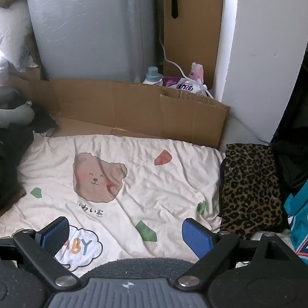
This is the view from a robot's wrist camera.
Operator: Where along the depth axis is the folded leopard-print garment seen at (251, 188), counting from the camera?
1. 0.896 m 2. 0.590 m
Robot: 2. 0.590 m
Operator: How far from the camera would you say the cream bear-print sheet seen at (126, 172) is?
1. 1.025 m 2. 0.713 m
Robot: 2. 0.713 m
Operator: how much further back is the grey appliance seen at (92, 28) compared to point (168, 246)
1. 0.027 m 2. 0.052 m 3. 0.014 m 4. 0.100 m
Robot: 4. 0.100 m
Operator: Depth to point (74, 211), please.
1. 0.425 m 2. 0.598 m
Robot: 2. 0.598 m
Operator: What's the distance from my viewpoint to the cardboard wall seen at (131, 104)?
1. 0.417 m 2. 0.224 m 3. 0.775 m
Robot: 3. 0.775 m
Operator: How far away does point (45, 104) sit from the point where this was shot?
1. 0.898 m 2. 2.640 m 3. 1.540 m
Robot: 1. 0.898 m
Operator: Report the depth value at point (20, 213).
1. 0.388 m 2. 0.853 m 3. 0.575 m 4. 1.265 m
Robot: 3. 0.575 m
